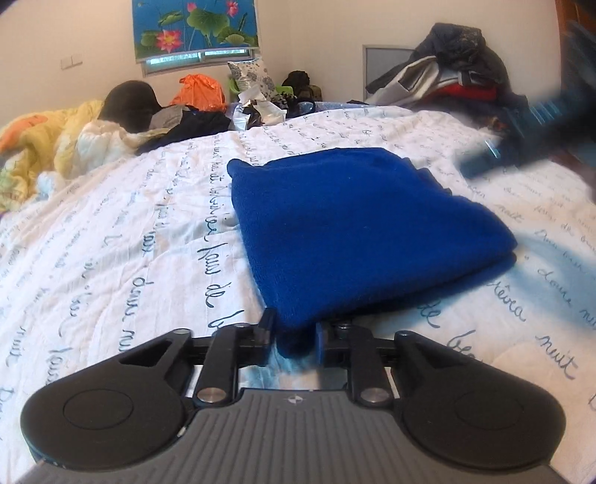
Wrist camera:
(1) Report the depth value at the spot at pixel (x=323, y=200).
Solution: About 221 mm
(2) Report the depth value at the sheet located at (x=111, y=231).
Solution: About 278 mm
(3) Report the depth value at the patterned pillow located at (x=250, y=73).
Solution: About 2104 mm
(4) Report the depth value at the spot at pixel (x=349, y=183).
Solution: About 242 mm
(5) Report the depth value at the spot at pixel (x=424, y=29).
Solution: About 1508 mm
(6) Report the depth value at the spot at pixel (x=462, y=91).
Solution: About 1281 mm
